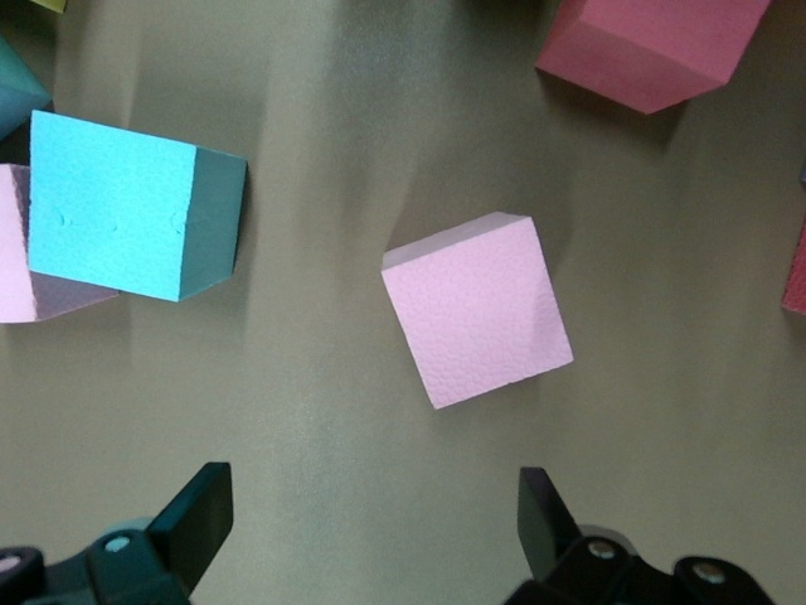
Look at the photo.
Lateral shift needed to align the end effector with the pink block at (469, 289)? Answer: Right by 3.4 cm
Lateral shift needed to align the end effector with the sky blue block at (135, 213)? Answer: Left by 9.1 cm
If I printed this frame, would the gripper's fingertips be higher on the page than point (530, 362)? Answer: No
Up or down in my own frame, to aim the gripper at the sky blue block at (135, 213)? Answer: Up
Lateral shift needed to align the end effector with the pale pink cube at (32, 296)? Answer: Left by 13.6 cm
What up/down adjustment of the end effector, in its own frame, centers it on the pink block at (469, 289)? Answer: Up by 6.7 cm
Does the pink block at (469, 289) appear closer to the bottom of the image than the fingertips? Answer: No
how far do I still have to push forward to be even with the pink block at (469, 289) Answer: 2.6 cm
